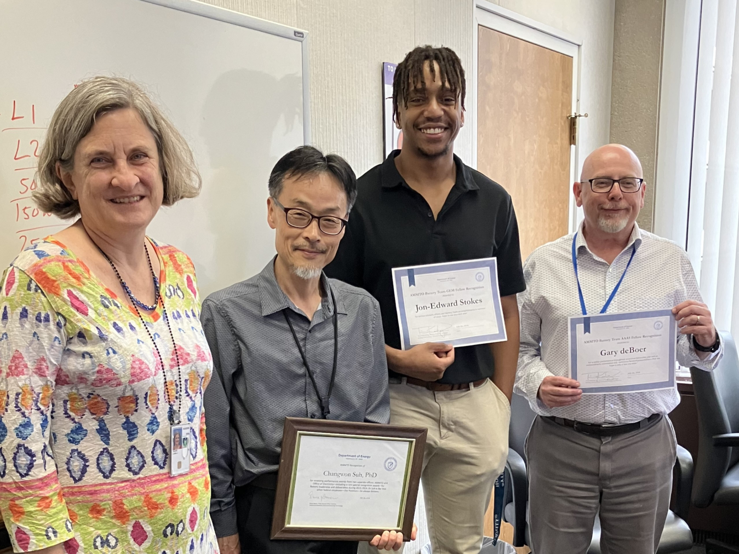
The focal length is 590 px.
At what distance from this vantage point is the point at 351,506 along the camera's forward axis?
4.13 feet

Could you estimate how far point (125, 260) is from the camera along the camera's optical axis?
1.02m

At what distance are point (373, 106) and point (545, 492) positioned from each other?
1.40 meters

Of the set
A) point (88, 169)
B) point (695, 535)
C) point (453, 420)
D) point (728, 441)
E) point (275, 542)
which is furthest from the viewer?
point (695, 535)

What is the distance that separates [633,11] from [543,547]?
3.07m

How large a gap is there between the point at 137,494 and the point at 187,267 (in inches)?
16.8

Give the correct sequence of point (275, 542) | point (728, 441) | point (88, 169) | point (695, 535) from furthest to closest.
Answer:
point (695, 535)
point (728, 441)
point (275, 542)
point (88, 169)

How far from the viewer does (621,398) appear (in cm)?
172

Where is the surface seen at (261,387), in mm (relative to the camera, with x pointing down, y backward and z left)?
(226, -1207, 221)

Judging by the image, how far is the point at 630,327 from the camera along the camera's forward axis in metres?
1.66

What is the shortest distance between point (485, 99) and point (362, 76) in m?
0.88

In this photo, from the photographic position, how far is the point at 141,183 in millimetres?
975

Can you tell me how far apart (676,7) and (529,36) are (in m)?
1.04

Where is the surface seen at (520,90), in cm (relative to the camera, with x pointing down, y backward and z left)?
(-93, -293, -75)

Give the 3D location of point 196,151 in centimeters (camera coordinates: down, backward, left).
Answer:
(-33, -156, 45)

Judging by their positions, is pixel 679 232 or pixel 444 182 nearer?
pixel 444 182

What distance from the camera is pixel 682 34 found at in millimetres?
3282

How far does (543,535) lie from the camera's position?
71.8 inches

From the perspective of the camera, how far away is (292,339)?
1244 mm

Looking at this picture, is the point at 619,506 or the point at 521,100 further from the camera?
the point at 521,100

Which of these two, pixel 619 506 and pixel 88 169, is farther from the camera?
pixel 619 506

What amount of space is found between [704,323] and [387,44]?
139 cm

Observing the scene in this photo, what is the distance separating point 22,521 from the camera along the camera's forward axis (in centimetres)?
84
